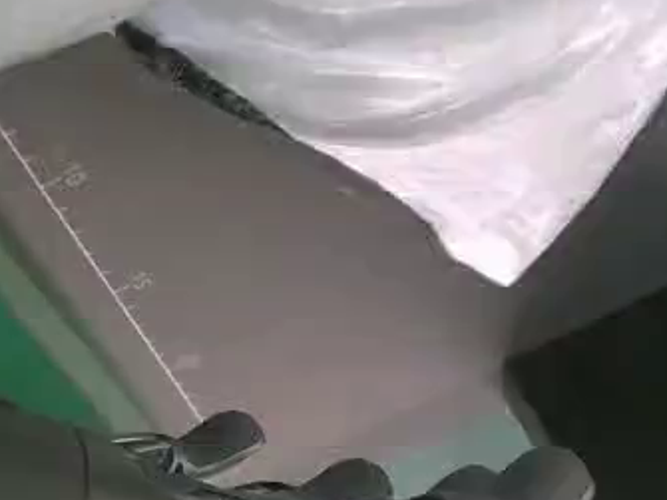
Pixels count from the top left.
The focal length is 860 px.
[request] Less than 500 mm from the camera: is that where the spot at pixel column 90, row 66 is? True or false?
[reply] True
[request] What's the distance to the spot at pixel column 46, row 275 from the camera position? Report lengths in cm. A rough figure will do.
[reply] 26 cm
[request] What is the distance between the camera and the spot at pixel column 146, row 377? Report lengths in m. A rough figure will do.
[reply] 0.31 m
